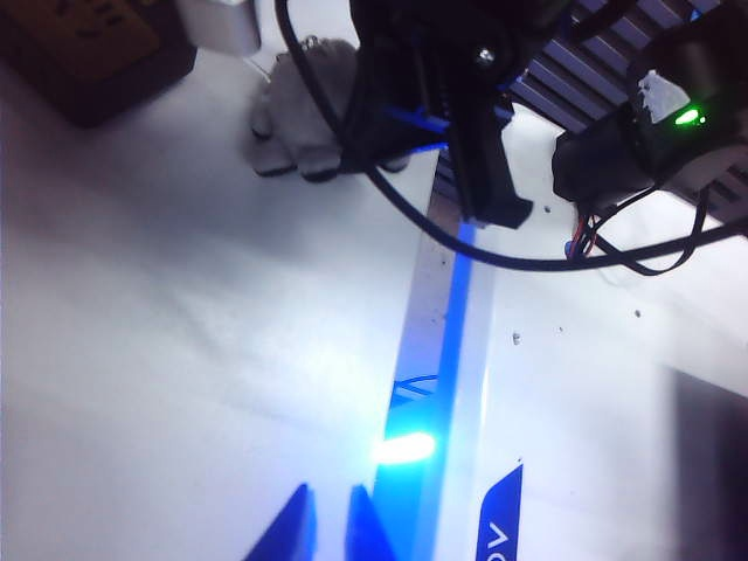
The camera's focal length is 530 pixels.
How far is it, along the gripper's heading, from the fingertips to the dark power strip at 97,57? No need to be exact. 17 centimetres
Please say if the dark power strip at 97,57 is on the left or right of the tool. Left
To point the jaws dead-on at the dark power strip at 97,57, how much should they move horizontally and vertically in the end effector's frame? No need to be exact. Left: 11 centimetres; up: 5 centimetres
